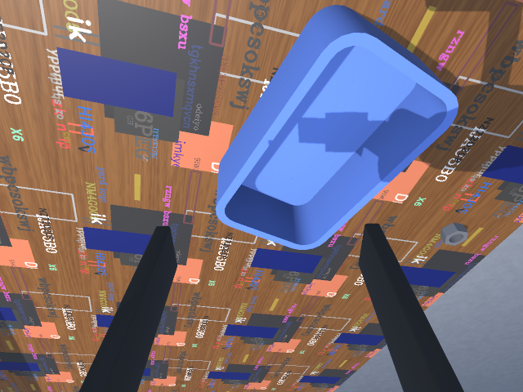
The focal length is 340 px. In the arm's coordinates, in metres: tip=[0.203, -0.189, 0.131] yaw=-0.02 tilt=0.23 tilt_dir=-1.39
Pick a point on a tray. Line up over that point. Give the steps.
Tray: pixel (329, 131)
Spot straight below the gripper: (255, 82)
Offset right in the picture ≈ 0.050 m
Offset up in the picture ≈ -0.036 m
Picture right, in the arm's axes = (cos(yaw), sin(yaw)) = (cos(-0.02), sin(-0.02)) = (1.000, -0.020)
Picture up, in the arm's axes = (-sin(yaw), cos(yaw)) = (0.020, 1.000)
Move = offset right × picture right + offset up × picture up = 0.050 × (1.000, -0.020) + (-0.036) × (0.020, 1.000) = (0.049, -0.037) m
Target = tip + move = (0.203, -0.189) + (0.049, -0.037) = (0.252, -0.226) m
Distance to move = √(0.049² + (-0.037)²) = 0.061 m
Already lined up (within 0.02 m)? 0.061 ≥ 0.02, so no
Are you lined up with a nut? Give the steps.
Nut: pixel (453, 233)
Spot straight below the gripper: (255, 82)
Offset right in the picture ≈ 0.174 m
Offset up in the picture ≈ -0.146 m
Picture right, in the arm's axes = (cos(yaw), sin(yaw)) = (cos(-0.02), sin(-0.02)) = (1.000, -0.020)
Picture up, in the arm's axes = (-sin(yaw), cos(yaw)) = (0.020, 1.000)
Move = offset right × picture right + offset up × picture up = 0.174 × (1.000, -0.020) + (-0.146) × (0.020, 1.000) = (0.171, -0.149) m
Target = tip + move = (0.203, -0.189) + (0.171, -0.149) = (0.374, -0.338) m
Distance to move = √(0.171² + (-0.149)²) = 0.227 m
Lined up (within 0.02 m)? 0.227 ≥ 0.02, so no
